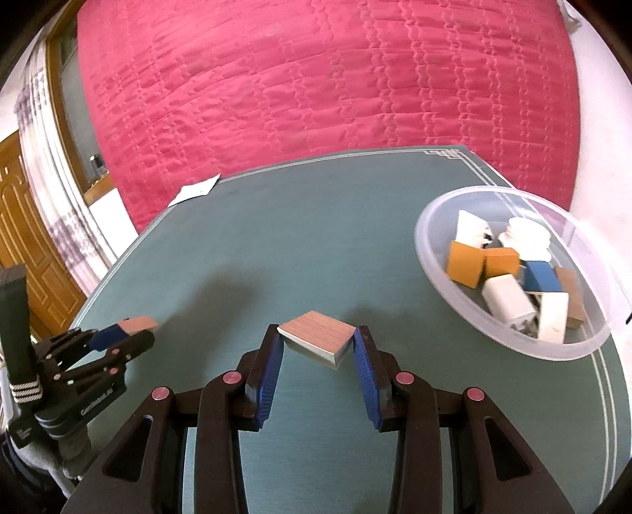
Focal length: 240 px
Question: Pixel column 155, row 315 or pixel column 229, row 97, farther from camera?
Answer: Pixel column 229, row 97

Question: What's the depth of pixel column 386, row 86 in this frame? No need to be exact.
Answer: Around 43 centimeters

Question: Any idea how far pixel column 220, row 297 is from pixel column 229, row 97? No need to be exact.
Answer: Around 55 centimeters

Question: Work out how far pixel column 269, row 151 is from the camera's viewpoint. No need to be exact.
Answer: Around 58 centimeters

Question: Does pixel column 220, row 297 appear closer to the camera than pixel column 495, row 104 in this picture?
Answer: Yep

Question: Pixel column 464, row 195 closer than 54 centimeters to the lens?
Answer: Yep

